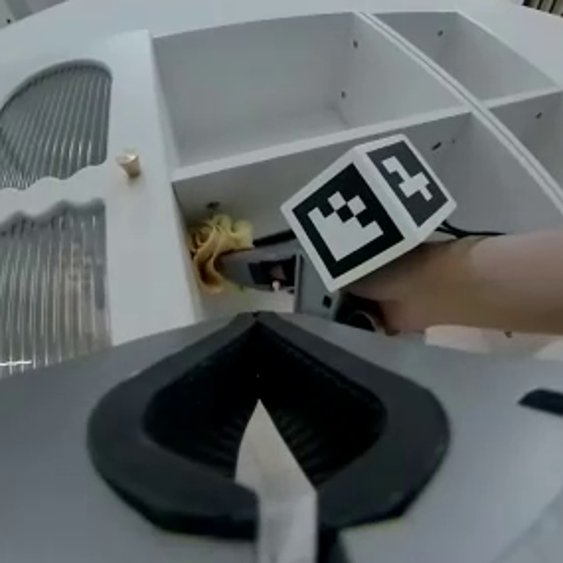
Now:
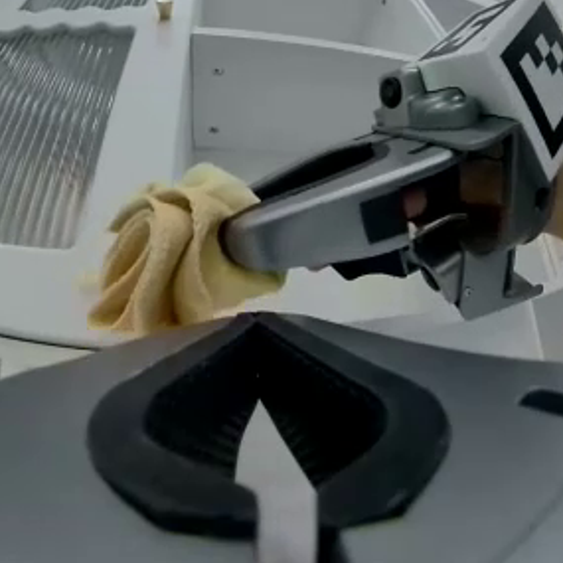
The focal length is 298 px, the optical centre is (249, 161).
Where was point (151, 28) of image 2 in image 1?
[121, 193]
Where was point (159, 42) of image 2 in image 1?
[137, 215]
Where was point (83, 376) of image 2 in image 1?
on the gripper
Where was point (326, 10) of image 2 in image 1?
[299, 71]
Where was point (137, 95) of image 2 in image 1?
[136, 309]
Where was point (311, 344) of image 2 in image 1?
on the gripper
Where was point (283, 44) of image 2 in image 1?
[281, 158]
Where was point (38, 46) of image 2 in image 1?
out of view
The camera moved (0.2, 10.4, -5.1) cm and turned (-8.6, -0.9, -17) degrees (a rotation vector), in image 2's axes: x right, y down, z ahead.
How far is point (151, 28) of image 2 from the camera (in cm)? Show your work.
Match in image 1: (121, 193)
Lens distortion: too large to triangulate
Depth by eye ~ 29.8 cm
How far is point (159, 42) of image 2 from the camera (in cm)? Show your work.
Match in image 1: (137, 215)
Lens distortion: too large to triangulate
Depth by eye ~ 28.8 cm
